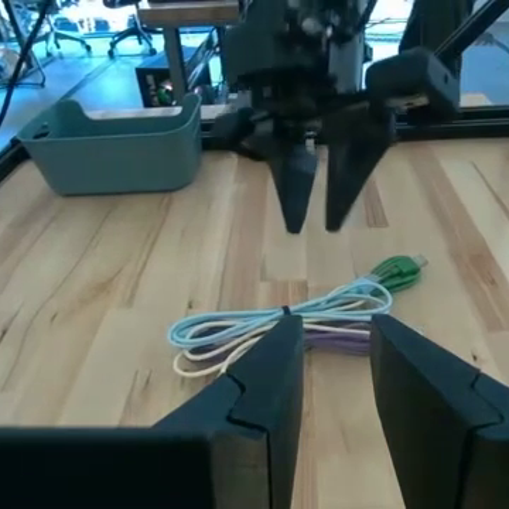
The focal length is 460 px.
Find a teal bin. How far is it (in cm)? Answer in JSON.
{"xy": [106, 156], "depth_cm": 54.2}
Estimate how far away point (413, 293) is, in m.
0.408
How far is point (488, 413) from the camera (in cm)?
6.2
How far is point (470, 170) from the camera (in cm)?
58.9
